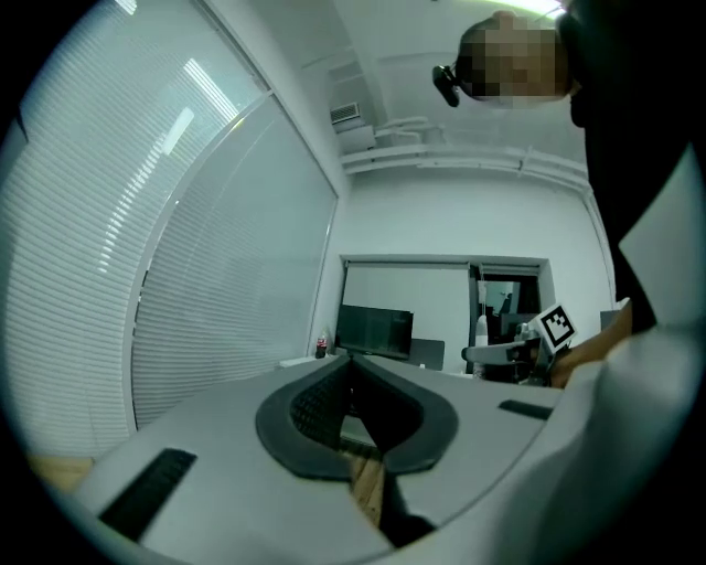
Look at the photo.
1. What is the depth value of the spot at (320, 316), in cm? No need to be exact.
146 centimetres
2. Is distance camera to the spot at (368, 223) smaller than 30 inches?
No
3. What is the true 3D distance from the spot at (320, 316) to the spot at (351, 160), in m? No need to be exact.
1.69 metres
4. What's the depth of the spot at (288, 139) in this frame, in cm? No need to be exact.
94 centimetres
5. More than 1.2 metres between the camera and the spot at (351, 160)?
Yes
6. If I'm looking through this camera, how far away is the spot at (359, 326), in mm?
1310 millimetres
